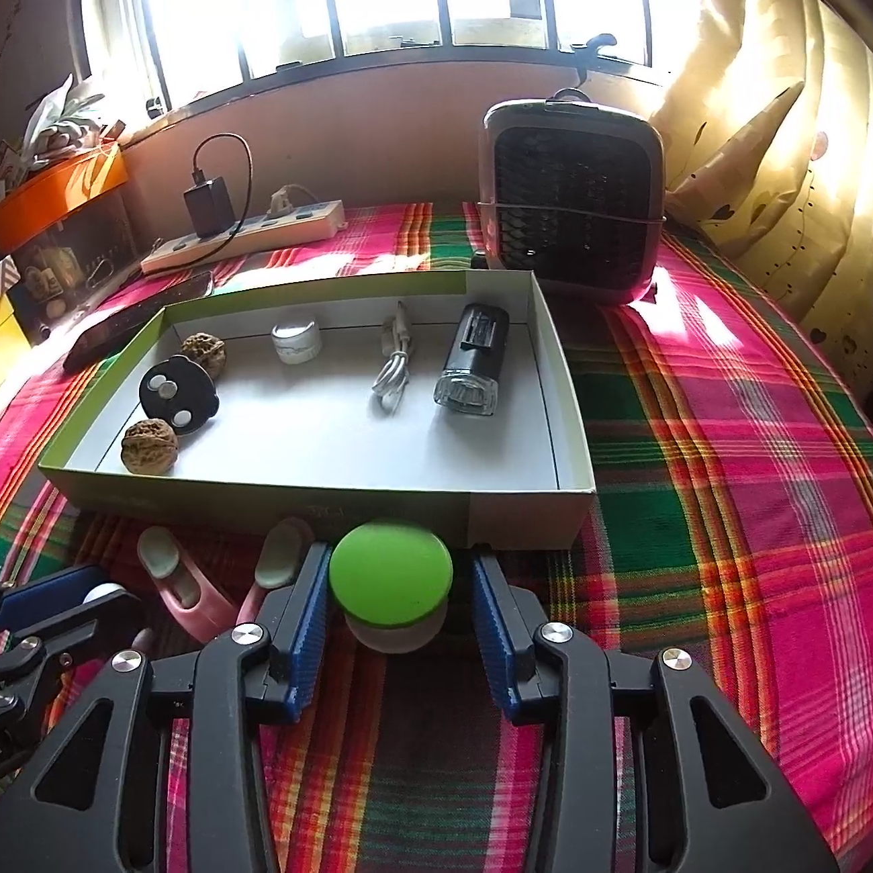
- Working rightmost-first in the camera view, which should be grasped before the other, the black phone or the round lime-green lid?
= the round lime-green lid
- Of the statements the black phone is nearer or the round lime-green lid is nearer, regarding closeness to the lens, which one holds?
= the round lime-green lid is nearer
- A pointer held at the black phone should indicate the round lime-green lid. Which way in the image does it aim horizontally, left or right?
= right
- In a coordinate system for this image where y increases upward, would the black phone get a lower y value than the round lime-green lid?
= no
- Suppose the black phone and the round lime-green lid traded spots. Would the black phone then be nearer the camera than the round lime-green lid?
= yes
